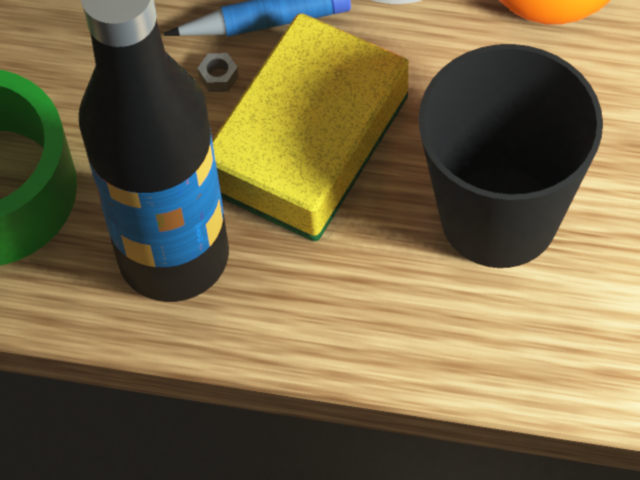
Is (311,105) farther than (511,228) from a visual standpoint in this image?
Yes

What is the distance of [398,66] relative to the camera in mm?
967

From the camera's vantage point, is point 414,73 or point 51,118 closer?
point 51,118

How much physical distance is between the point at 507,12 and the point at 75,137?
0.837ft

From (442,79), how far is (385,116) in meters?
0.085

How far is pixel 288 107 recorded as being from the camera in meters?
0.956

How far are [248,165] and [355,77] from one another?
0.256 ft

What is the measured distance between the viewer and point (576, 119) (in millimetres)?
904

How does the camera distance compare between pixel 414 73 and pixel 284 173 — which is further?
pixel 414 73

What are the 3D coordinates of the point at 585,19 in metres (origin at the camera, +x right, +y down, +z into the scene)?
(0.151, -0.125, 1.021)

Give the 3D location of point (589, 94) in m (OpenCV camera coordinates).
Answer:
(0.132, -0.072, 0.882)

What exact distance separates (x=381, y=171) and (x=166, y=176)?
0.179 m

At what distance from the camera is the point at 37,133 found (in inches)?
38.57

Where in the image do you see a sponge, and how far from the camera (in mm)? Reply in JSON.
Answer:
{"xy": [308, 125], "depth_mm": 951}

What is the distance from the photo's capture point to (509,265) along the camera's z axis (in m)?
0.943

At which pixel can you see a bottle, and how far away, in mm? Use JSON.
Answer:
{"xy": [151, 156], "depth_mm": 818}

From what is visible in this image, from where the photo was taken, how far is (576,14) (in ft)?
3.227

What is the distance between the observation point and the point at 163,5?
1.035 meters

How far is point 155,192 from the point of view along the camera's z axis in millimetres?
842
